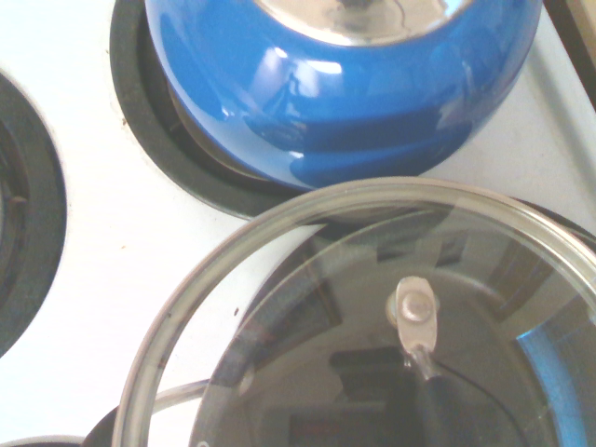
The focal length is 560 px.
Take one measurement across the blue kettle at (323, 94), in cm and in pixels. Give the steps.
Real size ~ 12.6 cm
Opposite edges: (174, 94), (506, 94)
Size in the image = 506 - 174 = 332 px
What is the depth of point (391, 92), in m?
0.19
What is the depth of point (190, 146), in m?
0.28
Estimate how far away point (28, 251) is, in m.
0.28
